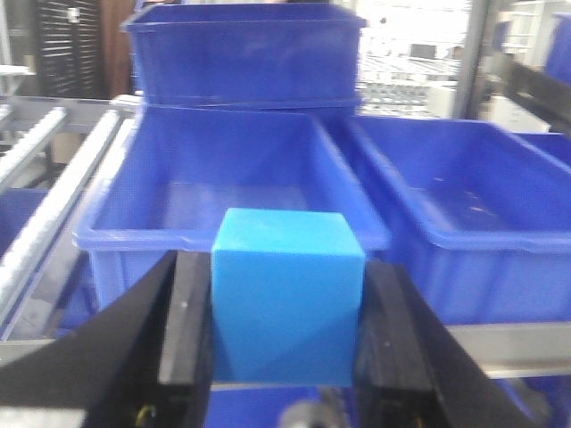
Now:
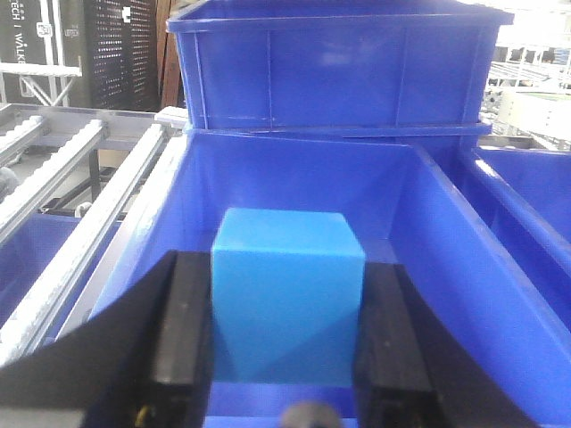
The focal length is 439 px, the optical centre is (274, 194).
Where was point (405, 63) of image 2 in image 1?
[299, 54]
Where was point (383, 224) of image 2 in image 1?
[292, 173]
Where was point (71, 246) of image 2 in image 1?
[56, 196]
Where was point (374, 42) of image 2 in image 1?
[276, 39]
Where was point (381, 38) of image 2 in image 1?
[281, 37]
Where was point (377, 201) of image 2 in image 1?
[287, 156]
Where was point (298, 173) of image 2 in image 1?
[228, 136]
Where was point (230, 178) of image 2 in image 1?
[177, 141]
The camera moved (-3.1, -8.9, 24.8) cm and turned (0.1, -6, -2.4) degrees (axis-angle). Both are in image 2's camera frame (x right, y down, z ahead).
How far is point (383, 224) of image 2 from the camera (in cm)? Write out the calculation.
In image 1: (292, 173)
Lens distortion: small
Without the rotation = (292, 173) rotated by (-0.1, 6, 2.4) degrees = (339, 175)
Disparity in y = 175 - 224 = -49 px
Pixels from centre = 175 - 194 = -19 px
Depth = (focal length × move down - pixels from centre × move ahead) / disparity = (439 × (-8.9) - (-19) × 24.8) / (-49) = (-3907.1 - (-471.2)) / (-49) = -3435.9 / (-49) = 70.1 cm
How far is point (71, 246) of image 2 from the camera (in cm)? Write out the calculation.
In image 1: (56, 196)
Lens distortion: small
Without the rotation = (56, 196) rotated by (-0.1, 6, 2.4) degrees = (111, 189)
Disparity in y = 189 - 246 = -57 px
Pixels from centre = 189 - 194 = -5 px
Depth = (focal length × move down - pixels from centre × move ahead) / disparity = (439 × (-8.9) - (-5) × 24.8) / (-57) = (-3907.1 - (-124)) / (-57) = -3783.1 / (-57) = 66.4 cm
